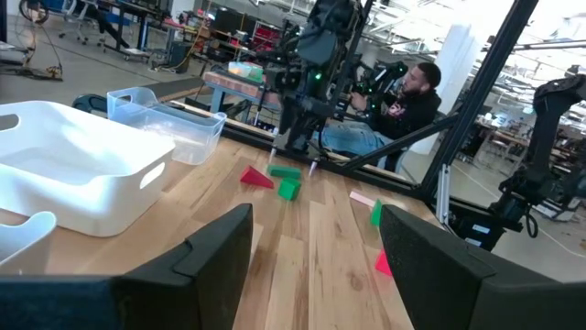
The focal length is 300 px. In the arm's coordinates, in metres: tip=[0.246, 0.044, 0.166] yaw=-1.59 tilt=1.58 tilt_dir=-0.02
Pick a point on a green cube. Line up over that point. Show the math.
Green cube: pixel (289, 187)
Where the gripper would land: below the picture
Offset right in the picture ≈ 0.028 m
Offset up in the picture ≈ 0.412 m
Picture right, in the arm's axes = (cos(yaw), sin(yaw)) = (cos(-1.59), sin(-1.59)) = (-0.019, -1.000)
Picture up, in the arm's axes = (-sin(yaw), cos(yaw)) = (1.000, -0.019)
Move = offset right × picture right + offset up × picture up = 0.028 × (-0.019, -1.000) + 0.412 × (1.000, -0.019) = (0.411, -0.036) m
New position = tip + move = (0.246, 0.044) + (0.411, -0.036) = (0.657, 0.008) m
Distance to move = √(0.411² + (-0.036)²) = 0.413 m
Lined up already (within 0.02 m)? 0.413 ≥ 0.02, so no
